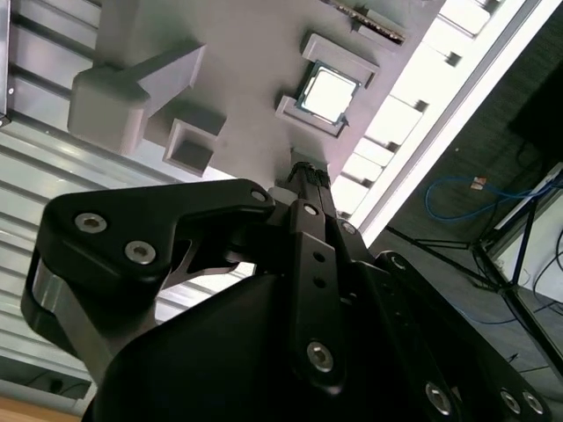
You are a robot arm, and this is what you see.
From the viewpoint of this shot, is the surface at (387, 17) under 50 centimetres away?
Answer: yes
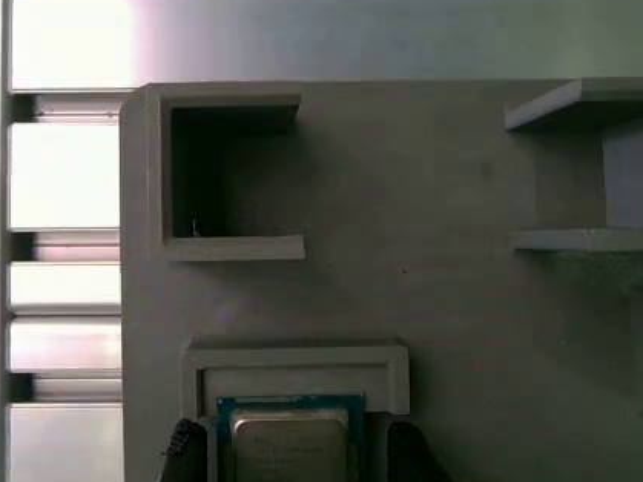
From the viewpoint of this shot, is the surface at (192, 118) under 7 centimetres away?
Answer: no
